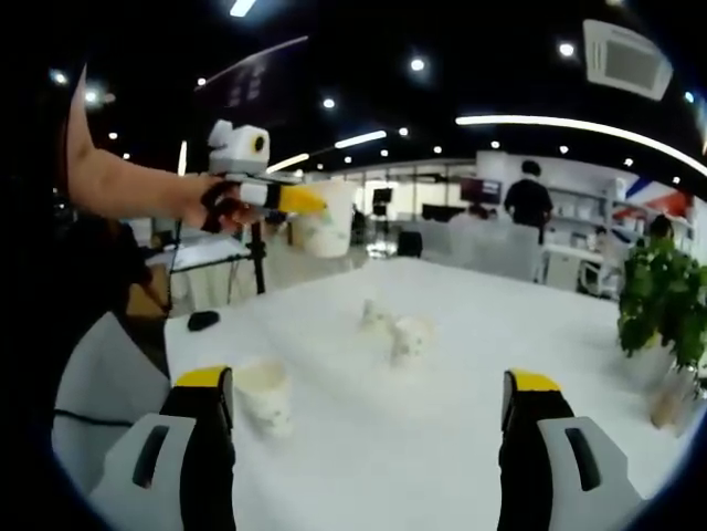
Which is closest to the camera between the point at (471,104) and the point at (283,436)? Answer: the point at (283,436)
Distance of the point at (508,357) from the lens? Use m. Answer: about 0.40 metres
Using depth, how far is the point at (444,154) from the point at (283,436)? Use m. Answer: about 6.06 metres
